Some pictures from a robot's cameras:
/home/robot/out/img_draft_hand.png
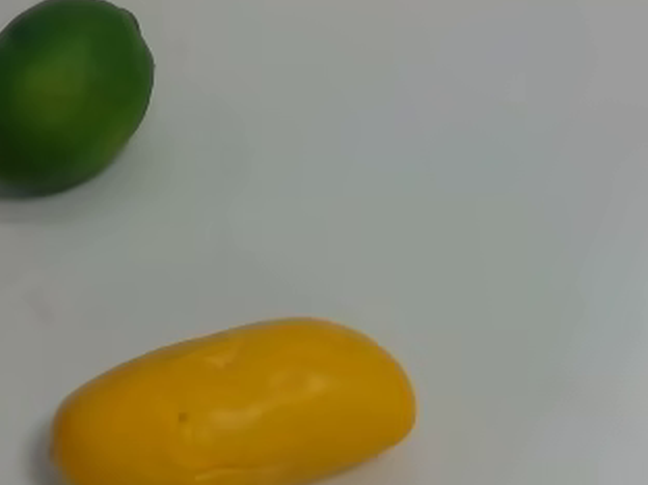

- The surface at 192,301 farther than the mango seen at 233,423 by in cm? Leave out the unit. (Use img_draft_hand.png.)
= 8.7
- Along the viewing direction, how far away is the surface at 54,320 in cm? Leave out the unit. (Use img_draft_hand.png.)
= 45.2
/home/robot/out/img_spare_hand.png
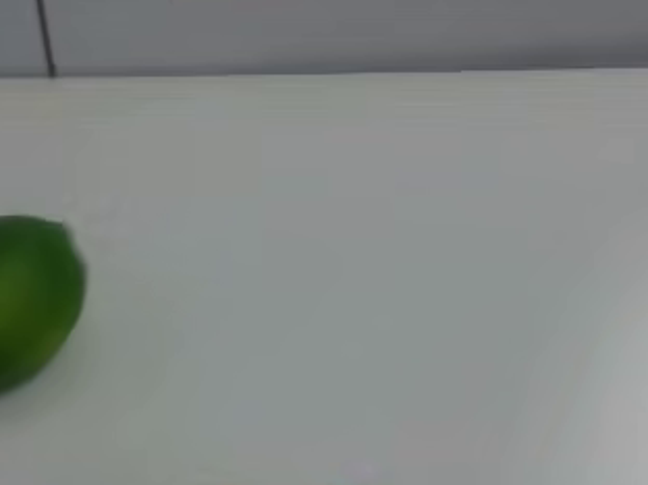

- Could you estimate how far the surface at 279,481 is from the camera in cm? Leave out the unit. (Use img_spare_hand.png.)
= 49.8
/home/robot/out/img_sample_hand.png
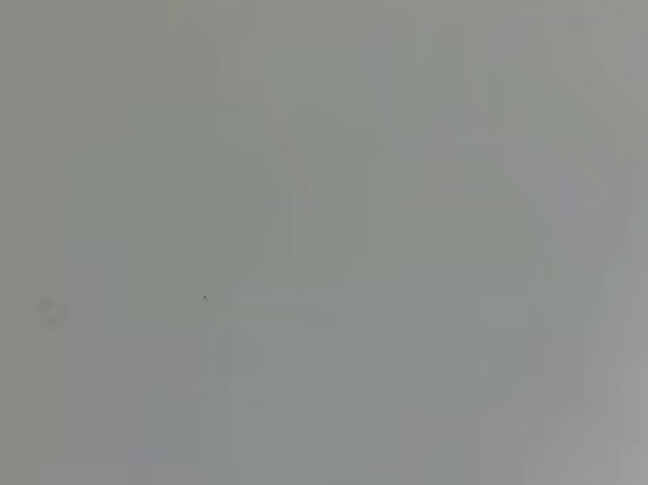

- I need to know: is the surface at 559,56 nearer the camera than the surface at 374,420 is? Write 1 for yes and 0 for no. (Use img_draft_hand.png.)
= 0
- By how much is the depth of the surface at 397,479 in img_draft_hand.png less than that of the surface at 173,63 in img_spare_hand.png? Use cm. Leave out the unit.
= 31.9
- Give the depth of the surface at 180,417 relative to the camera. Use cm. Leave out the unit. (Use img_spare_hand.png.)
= 52.5
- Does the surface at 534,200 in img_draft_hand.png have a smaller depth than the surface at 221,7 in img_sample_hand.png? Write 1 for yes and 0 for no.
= 1
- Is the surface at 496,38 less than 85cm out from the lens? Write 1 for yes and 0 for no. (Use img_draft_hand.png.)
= 1
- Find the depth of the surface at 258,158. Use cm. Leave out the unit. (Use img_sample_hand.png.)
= 51.1
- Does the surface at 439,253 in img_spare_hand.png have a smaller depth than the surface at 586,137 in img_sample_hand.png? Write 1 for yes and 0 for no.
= 0
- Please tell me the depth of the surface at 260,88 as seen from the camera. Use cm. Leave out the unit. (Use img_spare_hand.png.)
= 70.9
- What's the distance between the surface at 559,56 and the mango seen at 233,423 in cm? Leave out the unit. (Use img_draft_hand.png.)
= 25.8
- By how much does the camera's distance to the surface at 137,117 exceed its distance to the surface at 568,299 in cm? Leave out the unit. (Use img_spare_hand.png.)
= 12.5
